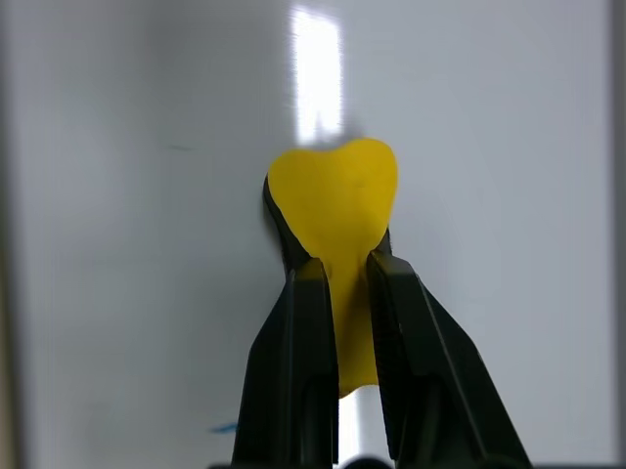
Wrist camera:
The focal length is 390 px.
Who is nearer to the camera, point (248, 260) or point (260, 336)?
Answer: Point (260, 336).
In terms of distance from the camera, does point (261, 77) exceed point (270, 366)?
Answer: Yes.
For this image, determine the depth of point (184, 191). Give it in inches.
Answer: 4.6 inches.
What's the depth of point (16, 419) in this frame, in inches?
Answer: 4.5 inches.
Where along the depth axis is point (342, 91), counting from the camera, in inches?
Answer: 4.8 inches.
I need the actual distance from point (184, 191) to point (248, 260), not the on-screen one. Give it in inches.
Answer: 1.1 inches.
